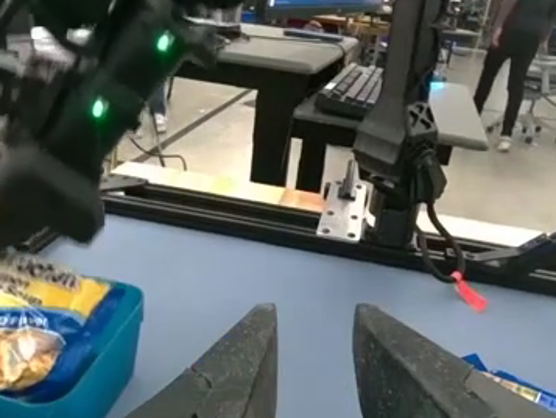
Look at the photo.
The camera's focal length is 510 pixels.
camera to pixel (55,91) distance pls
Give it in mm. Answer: It's roughly 297 millimeters from the lens.
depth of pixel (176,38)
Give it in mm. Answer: It's about 316 millimeters away.
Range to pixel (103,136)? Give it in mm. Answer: Roughly 308 millimeters.
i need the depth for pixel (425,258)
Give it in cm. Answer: Roughly 55.6 centimeters.
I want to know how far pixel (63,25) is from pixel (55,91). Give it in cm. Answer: About 3.7 centimeters.
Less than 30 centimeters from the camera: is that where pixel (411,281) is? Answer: No.
